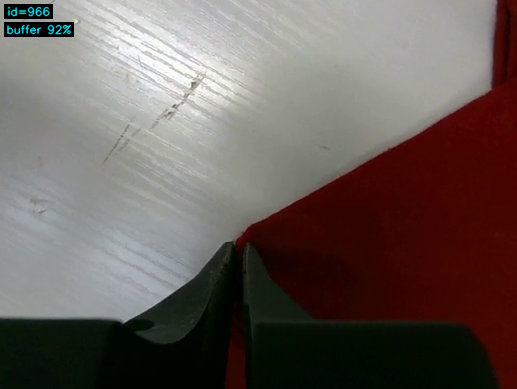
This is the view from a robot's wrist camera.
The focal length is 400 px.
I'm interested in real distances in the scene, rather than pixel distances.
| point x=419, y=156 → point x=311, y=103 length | 1.7 in |
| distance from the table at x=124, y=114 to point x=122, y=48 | 0.9 in |
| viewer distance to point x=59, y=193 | 5.8 in |
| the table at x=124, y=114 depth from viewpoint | 5.6 in |
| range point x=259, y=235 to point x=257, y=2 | 3.2 in |
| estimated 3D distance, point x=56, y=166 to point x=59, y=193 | 0.4 in |
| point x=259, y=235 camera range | 5.8 in |
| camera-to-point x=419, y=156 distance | 5.6 in |
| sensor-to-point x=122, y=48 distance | 5.4 in |
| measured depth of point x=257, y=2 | 5.3 in |
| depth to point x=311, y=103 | 5.5 in |
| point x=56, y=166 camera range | 5.7 in |
